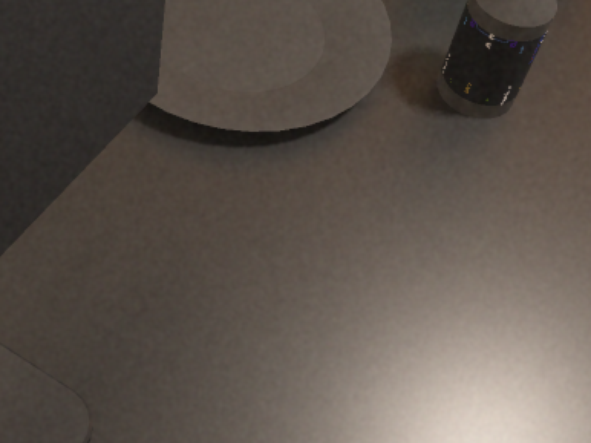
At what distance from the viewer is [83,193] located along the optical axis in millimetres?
699

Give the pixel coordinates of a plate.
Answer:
(265, 28)

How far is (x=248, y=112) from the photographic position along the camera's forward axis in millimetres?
749

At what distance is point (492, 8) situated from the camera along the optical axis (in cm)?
72.5

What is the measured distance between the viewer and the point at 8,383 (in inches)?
23.57

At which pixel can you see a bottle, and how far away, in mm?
(499,32), 732 mm

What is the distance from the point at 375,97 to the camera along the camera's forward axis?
0.797 meters

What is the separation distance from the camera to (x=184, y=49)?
2.588 ft

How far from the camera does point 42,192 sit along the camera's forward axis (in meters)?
0.562

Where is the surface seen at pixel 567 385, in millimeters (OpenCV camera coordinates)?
(170, 102, 673)

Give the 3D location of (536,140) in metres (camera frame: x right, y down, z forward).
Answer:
(0.182, -0.062, 0.796)

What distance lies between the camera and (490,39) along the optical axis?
739 mm
